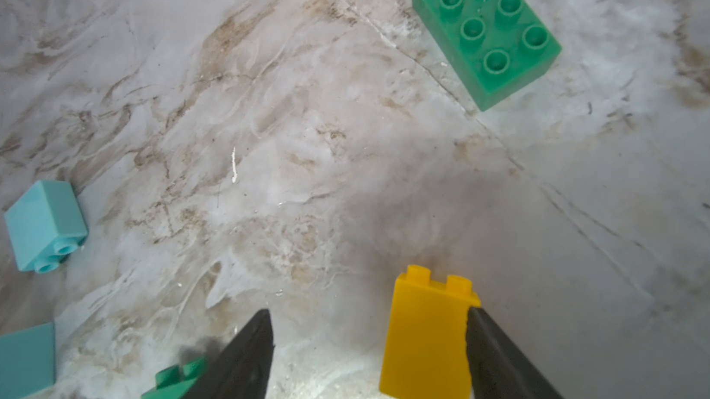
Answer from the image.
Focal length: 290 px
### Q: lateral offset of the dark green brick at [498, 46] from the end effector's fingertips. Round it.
It comes to 0.05 m to the right.

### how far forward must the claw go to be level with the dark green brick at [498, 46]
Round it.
Around 0.06 m forward.

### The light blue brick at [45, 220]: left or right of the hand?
Pretty sure it's left.

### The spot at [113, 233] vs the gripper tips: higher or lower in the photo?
The spot at [113, 233] is higher in the photo.

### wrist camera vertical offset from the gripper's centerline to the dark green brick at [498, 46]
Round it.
Roughly 0.07 m up.

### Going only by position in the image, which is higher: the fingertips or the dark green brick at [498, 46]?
In the image, the dark green brick at [498, 46] appears higher than the fingertips.

